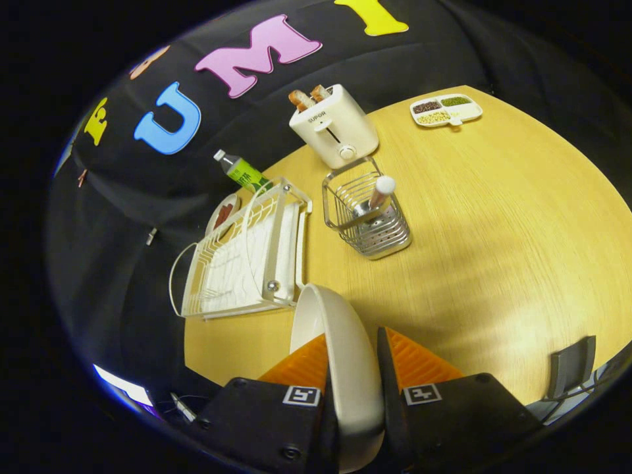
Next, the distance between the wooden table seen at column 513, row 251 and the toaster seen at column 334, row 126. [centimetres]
34.5 cm.
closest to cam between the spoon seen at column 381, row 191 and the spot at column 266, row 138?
The spoon seen at column 381, row 191.
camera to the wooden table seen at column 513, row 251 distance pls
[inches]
5.8 in.
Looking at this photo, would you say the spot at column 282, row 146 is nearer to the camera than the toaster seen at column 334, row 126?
No.
